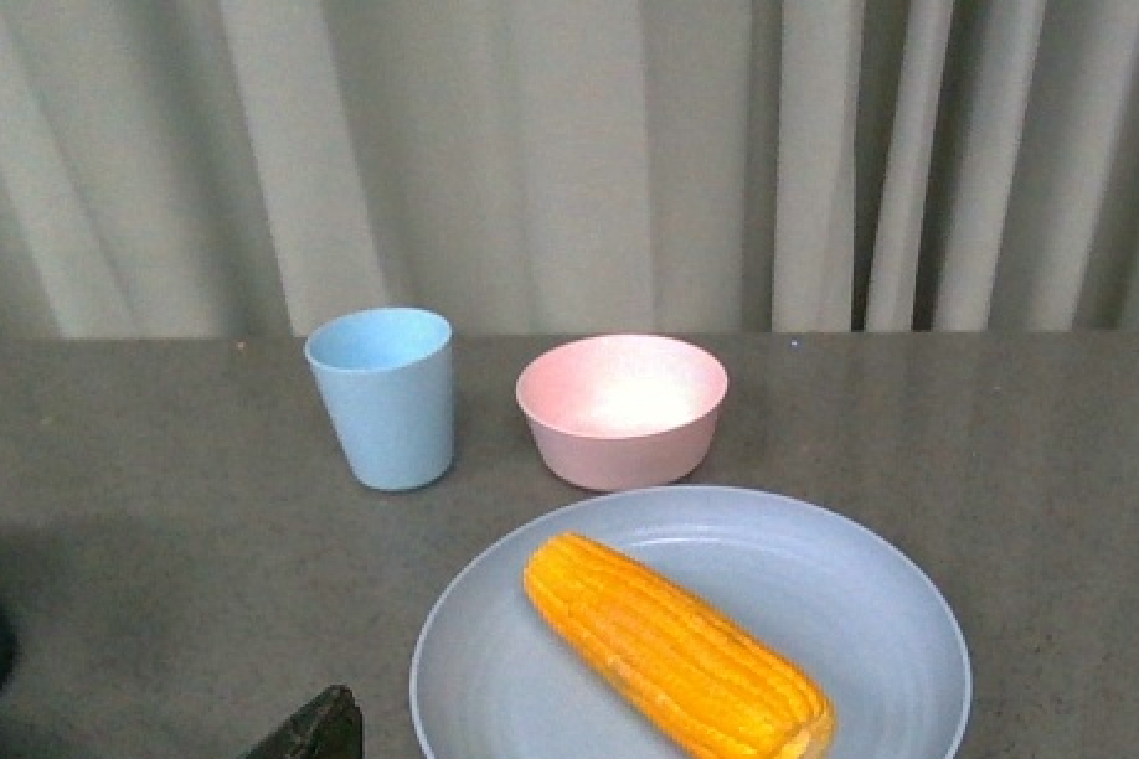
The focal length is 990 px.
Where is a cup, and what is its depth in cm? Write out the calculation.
Location: (390, 452)
Endpoints: (377, 308), (384, 489)
Apparent size = √((384 - 377)² + (489 - 308)²) = 181 px
Actual size ≈ 10.3 cm
Distance = focal length × actual size / apparent size = 990 × 10.3 / 181 = 56.3 cm
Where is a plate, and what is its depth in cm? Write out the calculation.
Location: (532, 742)
Endpoints: (410, 690), (971, 690)
Apparent size = 971 - 410 = 561 px
Actual size ≈ 21.4 cm
Distance = focal length × actual size / apparent size = 990 × 21.4 / 561 = 37.8 cm
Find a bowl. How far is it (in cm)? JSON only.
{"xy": [621, 408], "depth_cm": 60.5}
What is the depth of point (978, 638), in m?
0.444
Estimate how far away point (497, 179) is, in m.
0.676
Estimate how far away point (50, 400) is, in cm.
63.3
